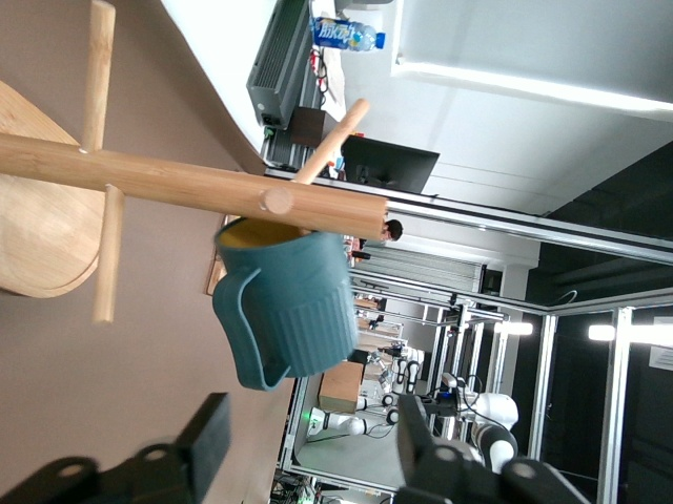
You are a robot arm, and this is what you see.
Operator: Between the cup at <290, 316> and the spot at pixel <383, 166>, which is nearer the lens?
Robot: the cup at <290, 316>
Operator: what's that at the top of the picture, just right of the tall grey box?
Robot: a plastic bottle with a blue label
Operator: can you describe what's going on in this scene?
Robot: a wooden rack with pegs is close to the camera, and a teal mug is hanging on it, with dark gripper fingers at the bottom of the view. behind it is a lab-like room with metal frames, white robot arms, a monitor and bright ceiling lights. the whole view looks turned on its side.
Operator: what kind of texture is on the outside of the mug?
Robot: ridged grooves
